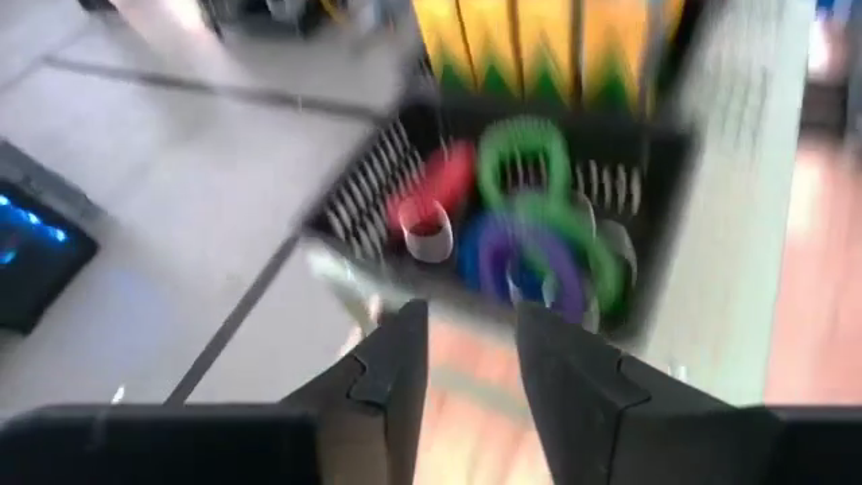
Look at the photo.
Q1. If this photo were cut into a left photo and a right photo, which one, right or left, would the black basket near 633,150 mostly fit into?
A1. Right

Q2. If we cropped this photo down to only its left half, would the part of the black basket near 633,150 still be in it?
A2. No

